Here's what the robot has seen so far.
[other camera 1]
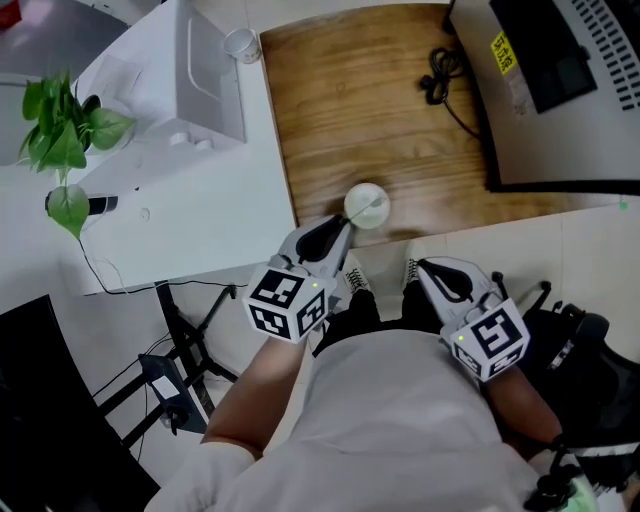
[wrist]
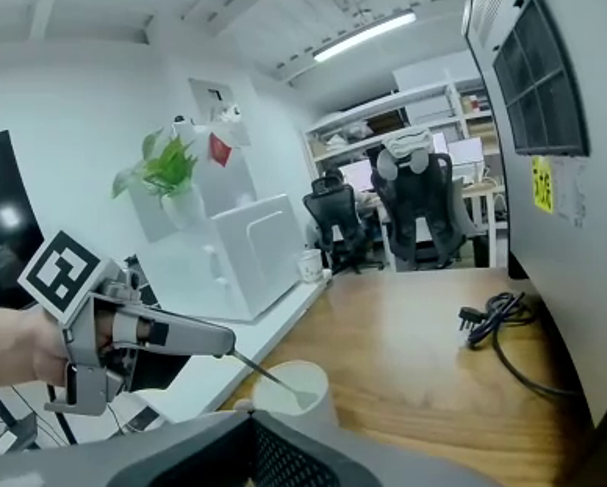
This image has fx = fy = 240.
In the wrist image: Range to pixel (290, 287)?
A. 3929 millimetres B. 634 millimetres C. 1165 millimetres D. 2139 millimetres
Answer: B. 634 millimetres
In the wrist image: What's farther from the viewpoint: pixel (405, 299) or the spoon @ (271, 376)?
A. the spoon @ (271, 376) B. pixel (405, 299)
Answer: B. pixel (405, 299)
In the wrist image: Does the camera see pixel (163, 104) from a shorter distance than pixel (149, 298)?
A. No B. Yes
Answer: A. No
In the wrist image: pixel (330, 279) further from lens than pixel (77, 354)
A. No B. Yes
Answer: B. Yes
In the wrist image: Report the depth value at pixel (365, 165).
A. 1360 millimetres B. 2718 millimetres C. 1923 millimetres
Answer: B. 2718 millimetres
